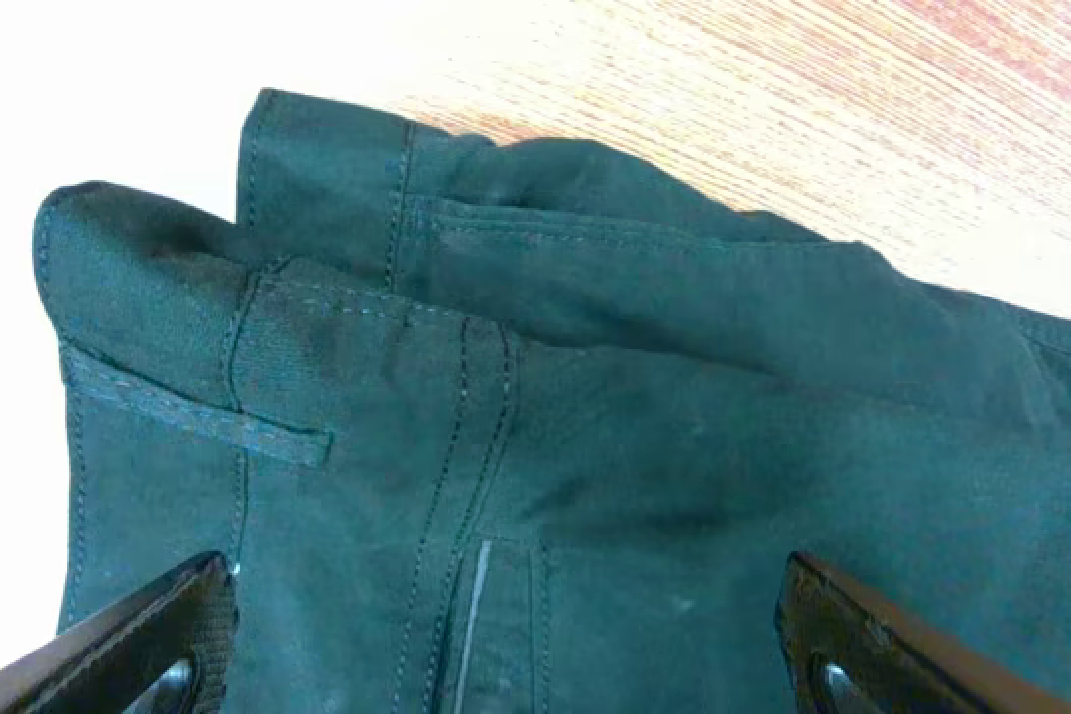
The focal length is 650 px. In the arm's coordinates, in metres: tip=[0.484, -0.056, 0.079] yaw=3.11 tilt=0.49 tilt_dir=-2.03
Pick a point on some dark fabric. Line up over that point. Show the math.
Dark fabric: pixel (508, 387)
Spot straight below the gripper: (443, 477)
Gap right in the picture ≈ 0.016 m
Gap up in the picture ≈ 0.025 m
Picture right, in the arm's axes = (cos(yaw), sin(yaw)) = (cos(3.11), sin(3.11)) = (-1.000, 0.032)
Picture up, in the arm's axes = (-sin(yaw), cos(yaw)) = (-0.032, -1.000)
Move = gap right × picture right + gap up × picture up = 0.016 × (-1.000, 0.032) + 0.025 × (-0.032, -1.000) = (-0.017, -0.024) m
Target = tip + move = (0.484, -0.056) + (-0.017, -0.024) = (0.467, -0.080) m
Distance to move = √((-0.017)² + (-0.024)²) = 0.029 m
Lined up before moving (within 0.02 m)? 0.029 ≥ 0.02, so no
